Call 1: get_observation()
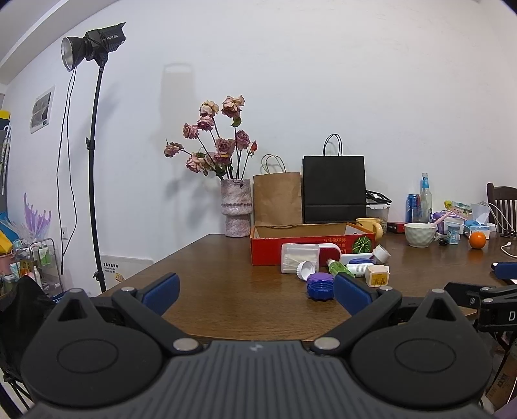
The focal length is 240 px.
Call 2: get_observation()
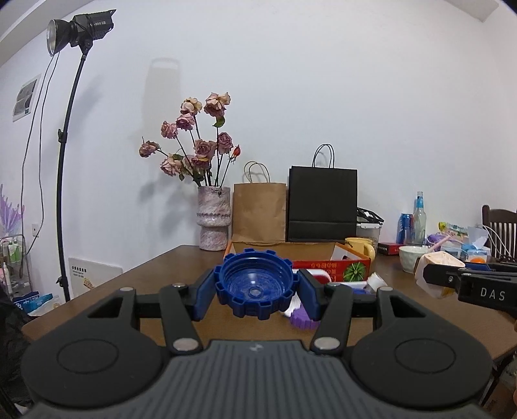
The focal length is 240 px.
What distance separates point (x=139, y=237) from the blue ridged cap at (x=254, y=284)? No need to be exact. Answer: 104cm
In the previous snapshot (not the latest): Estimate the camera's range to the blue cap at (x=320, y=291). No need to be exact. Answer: 38cm
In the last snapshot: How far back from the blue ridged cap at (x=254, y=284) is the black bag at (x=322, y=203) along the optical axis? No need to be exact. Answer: 70cm
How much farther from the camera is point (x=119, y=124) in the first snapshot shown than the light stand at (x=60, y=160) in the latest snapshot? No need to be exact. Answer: 48cm
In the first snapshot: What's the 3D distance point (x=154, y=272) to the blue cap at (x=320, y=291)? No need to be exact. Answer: 40cm
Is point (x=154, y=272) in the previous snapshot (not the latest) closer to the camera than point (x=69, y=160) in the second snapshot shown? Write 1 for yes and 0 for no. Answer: 1
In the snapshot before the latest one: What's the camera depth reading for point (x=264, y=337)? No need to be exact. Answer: 28cm
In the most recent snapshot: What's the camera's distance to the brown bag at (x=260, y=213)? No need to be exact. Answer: 91cm
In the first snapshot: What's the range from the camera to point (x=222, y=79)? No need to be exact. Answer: 105cm
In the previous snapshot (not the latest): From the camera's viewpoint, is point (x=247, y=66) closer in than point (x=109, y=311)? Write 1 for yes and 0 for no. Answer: 0
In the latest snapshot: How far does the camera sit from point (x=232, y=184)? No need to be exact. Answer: 98cm
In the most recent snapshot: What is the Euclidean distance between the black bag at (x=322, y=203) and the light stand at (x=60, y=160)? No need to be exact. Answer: 101cm
